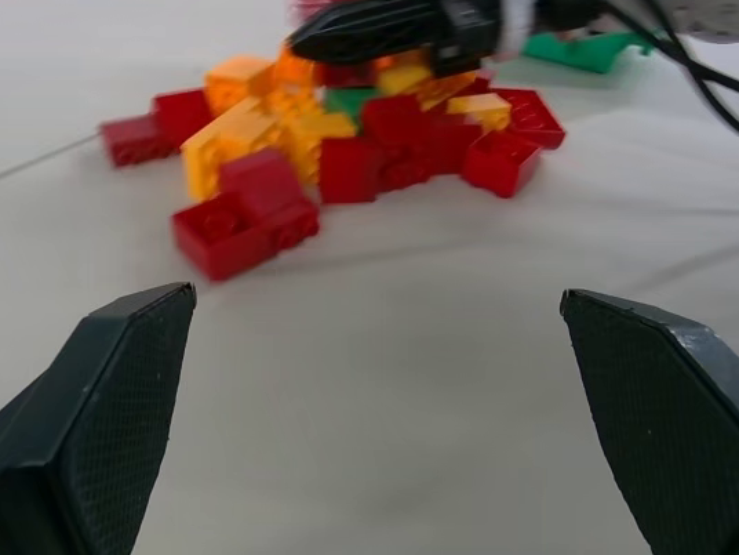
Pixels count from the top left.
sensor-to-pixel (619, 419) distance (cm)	8.7
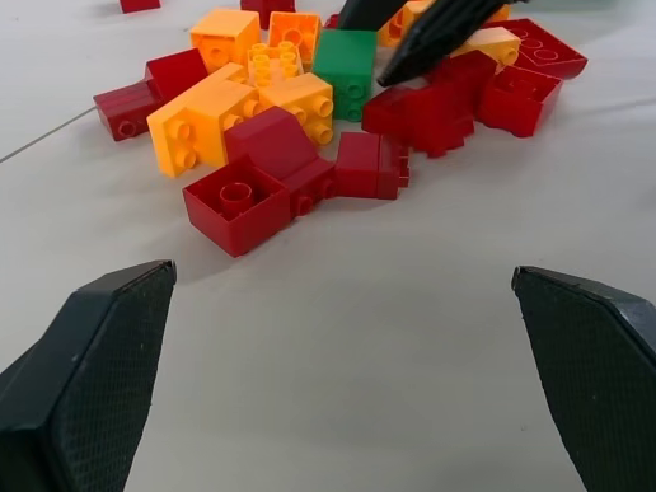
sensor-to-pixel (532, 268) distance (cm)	10.5
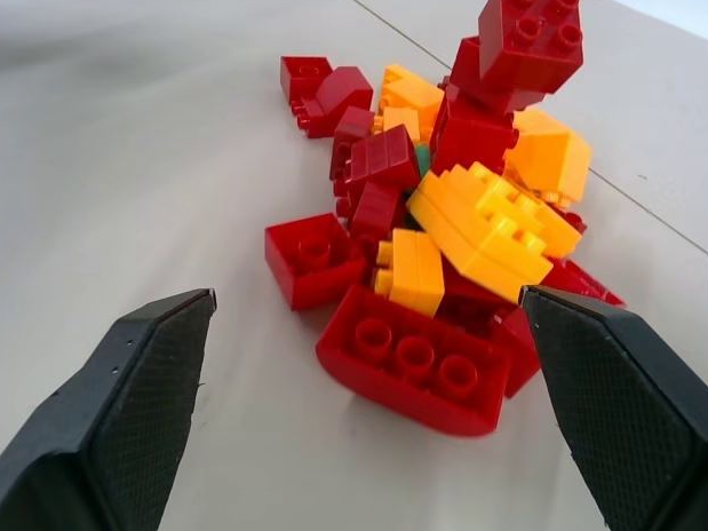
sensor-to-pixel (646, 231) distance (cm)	24.4
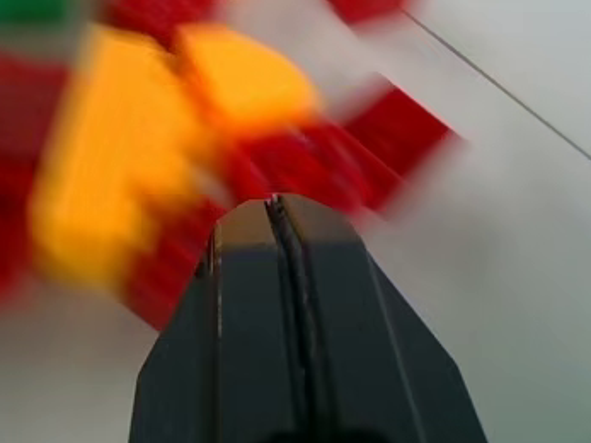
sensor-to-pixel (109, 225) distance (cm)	14.3
